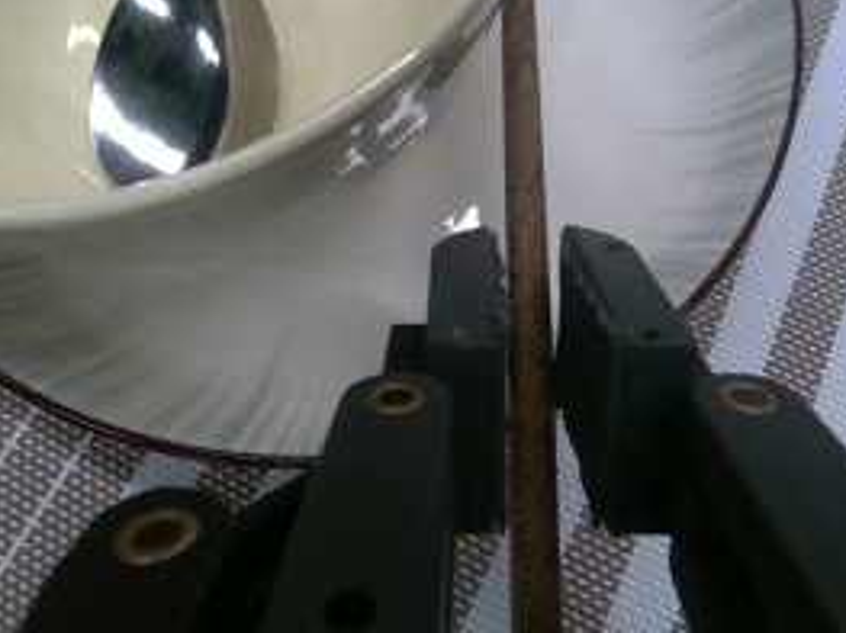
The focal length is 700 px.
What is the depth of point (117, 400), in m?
0.11
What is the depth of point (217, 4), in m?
0.12
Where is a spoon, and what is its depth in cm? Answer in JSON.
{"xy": [184, 72], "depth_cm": 11.8}
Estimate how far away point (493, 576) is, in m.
0.13
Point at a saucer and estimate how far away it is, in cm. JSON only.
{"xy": [194, 345], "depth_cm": 13.0}
